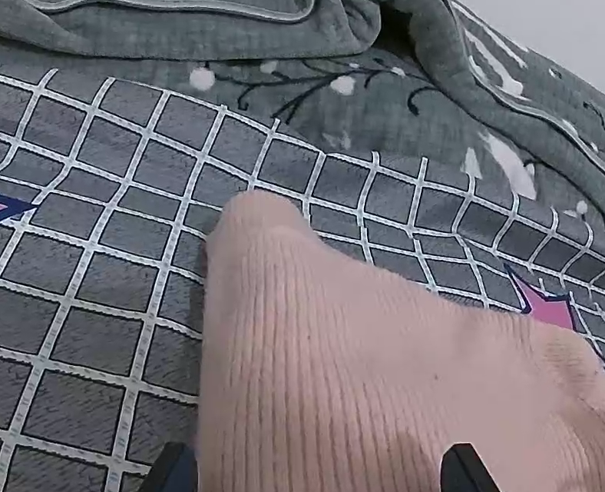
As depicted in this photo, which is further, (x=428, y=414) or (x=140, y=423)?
(x=140, y=423)

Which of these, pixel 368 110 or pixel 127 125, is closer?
pixel 127 125

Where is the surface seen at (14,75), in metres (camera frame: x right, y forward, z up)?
(-0.196, 0.268, 0.126)

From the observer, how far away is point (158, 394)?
0.182 metres

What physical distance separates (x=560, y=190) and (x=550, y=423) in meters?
0.320

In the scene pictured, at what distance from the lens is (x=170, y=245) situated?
260 mm

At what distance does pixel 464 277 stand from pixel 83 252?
251mm

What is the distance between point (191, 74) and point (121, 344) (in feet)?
0.756

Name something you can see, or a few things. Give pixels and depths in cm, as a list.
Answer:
- grey checked bed sheet [21,348]: 17.4 cm
- pink ribbed knit garment [366,413]: 13.9 cm

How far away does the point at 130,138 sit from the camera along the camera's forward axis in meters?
0.304

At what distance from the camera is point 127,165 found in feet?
1.000

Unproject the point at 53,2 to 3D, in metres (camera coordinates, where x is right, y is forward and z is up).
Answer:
(-0.193, 0.300, 0.200)

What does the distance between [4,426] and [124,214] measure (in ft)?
0.485

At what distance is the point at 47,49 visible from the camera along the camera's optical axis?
0.997 feet

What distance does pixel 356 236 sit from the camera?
33.7 cm

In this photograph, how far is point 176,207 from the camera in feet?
0.963

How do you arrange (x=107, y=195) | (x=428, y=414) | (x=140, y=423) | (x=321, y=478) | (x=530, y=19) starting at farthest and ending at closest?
(x=530, y=19), (x=107, y=195), (x=140, y=423), (x=428, y=414), (x=321, y=478)

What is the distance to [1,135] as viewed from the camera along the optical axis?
0.875ft
